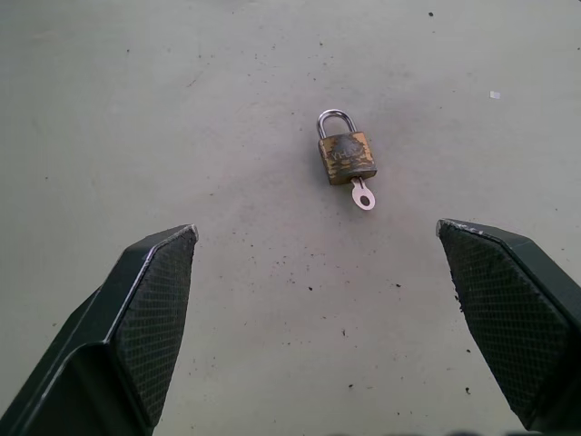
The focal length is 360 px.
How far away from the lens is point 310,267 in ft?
0.54

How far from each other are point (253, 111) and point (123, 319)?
165 mm

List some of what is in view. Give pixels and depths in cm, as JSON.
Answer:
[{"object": "brass padlock", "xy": [346, 156], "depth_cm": 17.7}, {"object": "key", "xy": [363, 195], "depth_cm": 17.5}]

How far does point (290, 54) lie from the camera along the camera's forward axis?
8.75 inches

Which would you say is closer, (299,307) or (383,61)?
(299,307)

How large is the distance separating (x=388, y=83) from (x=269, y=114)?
0.07m

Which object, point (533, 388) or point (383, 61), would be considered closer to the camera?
point (533, 388)

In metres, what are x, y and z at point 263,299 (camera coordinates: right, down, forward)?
(-0.010, 0.036, 0.158)

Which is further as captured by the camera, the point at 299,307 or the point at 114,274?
the point at 299,307

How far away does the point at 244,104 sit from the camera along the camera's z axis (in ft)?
0.68

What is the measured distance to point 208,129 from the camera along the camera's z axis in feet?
0.66

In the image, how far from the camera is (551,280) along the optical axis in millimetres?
65

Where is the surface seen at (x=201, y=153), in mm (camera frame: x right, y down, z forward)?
(-46, -35, 194)

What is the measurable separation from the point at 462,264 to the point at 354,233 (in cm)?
8.2

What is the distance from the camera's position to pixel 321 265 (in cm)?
16.5

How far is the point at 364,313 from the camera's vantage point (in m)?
0.15

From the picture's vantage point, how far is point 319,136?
0.20 m

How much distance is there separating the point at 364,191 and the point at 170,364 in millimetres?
126
